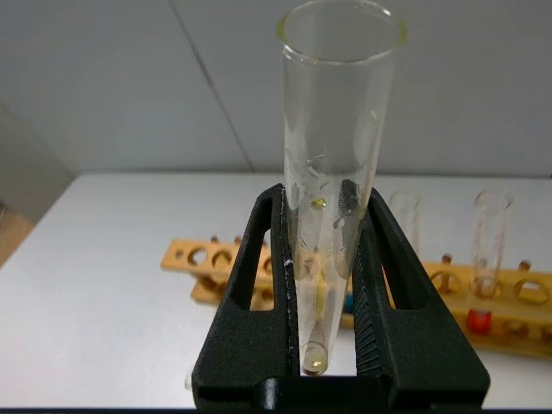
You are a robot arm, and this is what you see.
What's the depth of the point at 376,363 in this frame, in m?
About 0.110m.
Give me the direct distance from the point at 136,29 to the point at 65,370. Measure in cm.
About 41.2cm.
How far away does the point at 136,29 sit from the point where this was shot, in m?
About 0.446m.
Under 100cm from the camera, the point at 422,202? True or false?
True.
